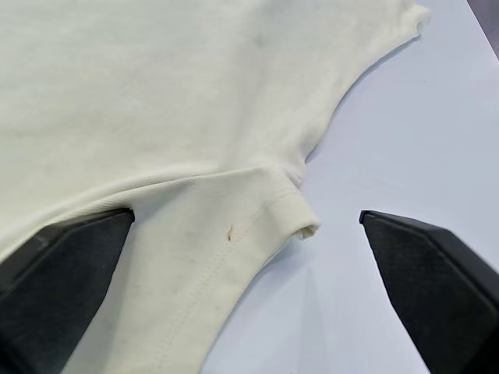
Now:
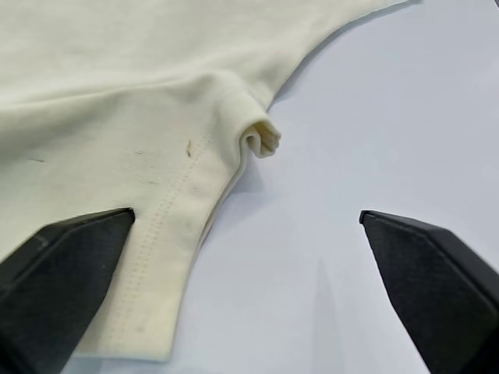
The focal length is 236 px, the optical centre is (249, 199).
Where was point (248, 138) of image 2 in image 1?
moved
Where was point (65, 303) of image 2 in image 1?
on the gripper
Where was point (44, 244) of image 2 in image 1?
on the gripper
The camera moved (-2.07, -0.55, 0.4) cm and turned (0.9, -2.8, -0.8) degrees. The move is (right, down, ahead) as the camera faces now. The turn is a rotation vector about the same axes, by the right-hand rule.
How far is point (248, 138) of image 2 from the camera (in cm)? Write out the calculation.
Same point in image 1: it moved, so can't triangulate
Estimated depth ≈ 10.8 cm
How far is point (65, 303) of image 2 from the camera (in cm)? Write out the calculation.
Same point in image 1: it moves with the camera, so can't triangulate
Estimated depth ≈ 6.3 cm
